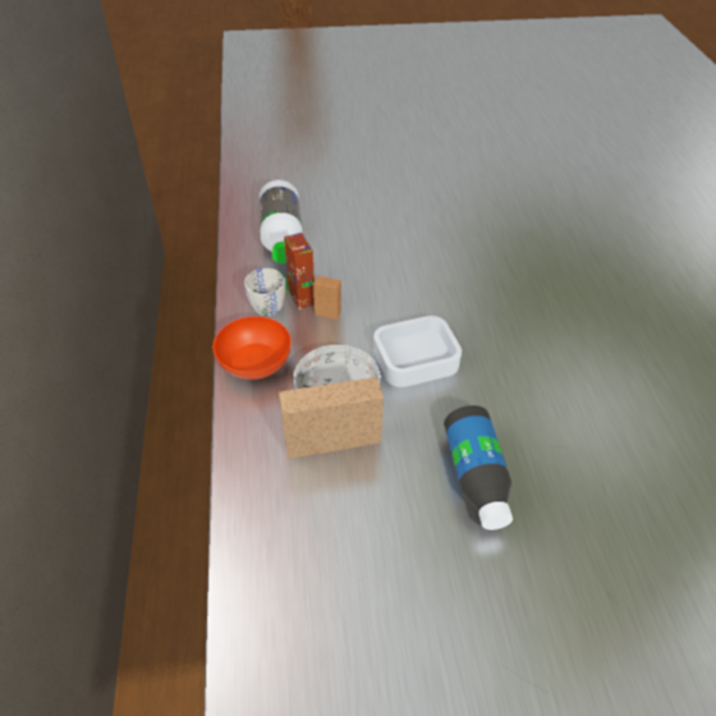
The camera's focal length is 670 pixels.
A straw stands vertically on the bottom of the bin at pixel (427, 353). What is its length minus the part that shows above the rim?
2.1 centimeters.

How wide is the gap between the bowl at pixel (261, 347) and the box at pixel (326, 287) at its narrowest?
6.4 centimeters.

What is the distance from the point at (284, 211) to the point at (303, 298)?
14.8 centimeters.

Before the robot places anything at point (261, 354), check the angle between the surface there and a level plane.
0°.

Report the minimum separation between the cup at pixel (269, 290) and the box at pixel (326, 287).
4.1 centimeters.

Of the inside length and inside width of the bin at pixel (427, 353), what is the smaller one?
7.0 centimeters.

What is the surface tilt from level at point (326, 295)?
90°.

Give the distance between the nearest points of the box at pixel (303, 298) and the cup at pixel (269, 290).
1.1 centimeters.

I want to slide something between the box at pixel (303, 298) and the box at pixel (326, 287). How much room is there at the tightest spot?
0.7 centimeters.

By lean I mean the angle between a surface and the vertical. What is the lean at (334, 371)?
90°.

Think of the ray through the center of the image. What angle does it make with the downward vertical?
42°.

